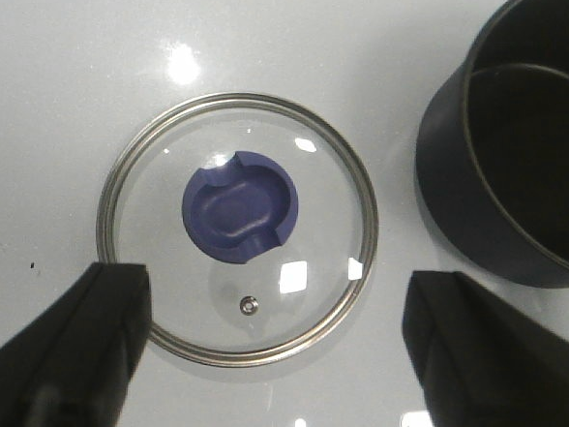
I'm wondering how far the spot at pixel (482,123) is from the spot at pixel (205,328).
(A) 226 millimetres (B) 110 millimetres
A
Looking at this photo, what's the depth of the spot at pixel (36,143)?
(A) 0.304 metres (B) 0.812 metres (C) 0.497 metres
A
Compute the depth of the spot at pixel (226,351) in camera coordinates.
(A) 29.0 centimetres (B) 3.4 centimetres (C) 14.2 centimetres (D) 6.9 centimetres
A
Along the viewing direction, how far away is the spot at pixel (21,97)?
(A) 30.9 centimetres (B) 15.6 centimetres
A
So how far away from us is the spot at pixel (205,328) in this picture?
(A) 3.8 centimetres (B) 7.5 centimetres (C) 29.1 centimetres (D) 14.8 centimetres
C
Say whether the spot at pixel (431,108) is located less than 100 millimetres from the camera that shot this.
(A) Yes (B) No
B
